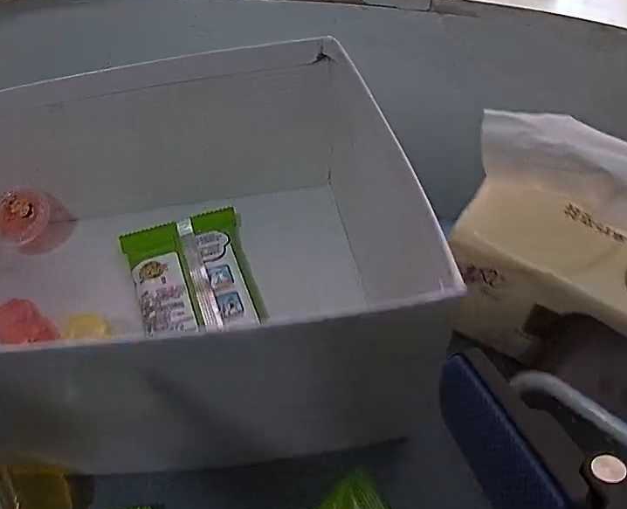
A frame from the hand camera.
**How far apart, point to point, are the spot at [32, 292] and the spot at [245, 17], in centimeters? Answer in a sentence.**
The segment joining the spot at [32, 292] and the spot at [245, 17] has a length of 26.1 centimeters.

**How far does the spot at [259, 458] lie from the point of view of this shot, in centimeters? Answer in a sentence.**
The spot at [259, 458] sits 25.3 centimeters from the camera.

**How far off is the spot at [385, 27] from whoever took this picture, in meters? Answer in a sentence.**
Measured from the camera, the spot at [385, 27] is 0.374 meters away.

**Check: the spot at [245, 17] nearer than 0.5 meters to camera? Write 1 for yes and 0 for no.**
1

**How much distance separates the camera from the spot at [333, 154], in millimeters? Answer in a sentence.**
Measured from the camera, the spot at [333, 154] is 371 millimeters away.

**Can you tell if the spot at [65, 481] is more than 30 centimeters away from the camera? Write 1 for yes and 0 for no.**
0

